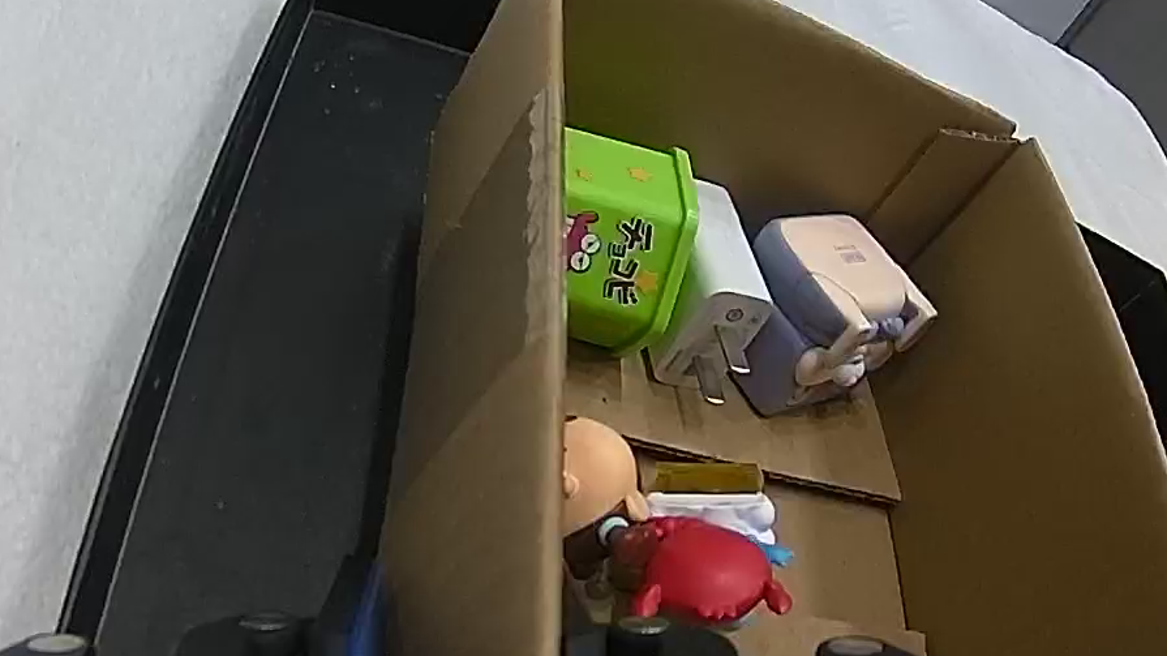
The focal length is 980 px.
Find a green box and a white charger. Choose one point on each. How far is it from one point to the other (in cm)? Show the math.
Green box: pixel (631, 205), depth ~ 22.3 cm
White charger: pixel (725, 299), depth ~ 23.6 cm
Offset in the image plane ~ 3.4 cm
Depth offset = 23.6 - 22.3 = 1.3 cm
Straight-line distance = sqrt(offset in the image plane**2 + depth offset**2) = sqrt(3.4**2 + 1.3**2) = 3.6 cm
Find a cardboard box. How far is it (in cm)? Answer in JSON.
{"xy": [986, 505], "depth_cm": 22.5}
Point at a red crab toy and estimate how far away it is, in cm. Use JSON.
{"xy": [681, 564], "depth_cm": 19.0}
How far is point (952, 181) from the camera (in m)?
0.255
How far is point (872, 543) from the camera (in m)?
0.254
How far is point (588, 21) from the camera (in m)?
0.231
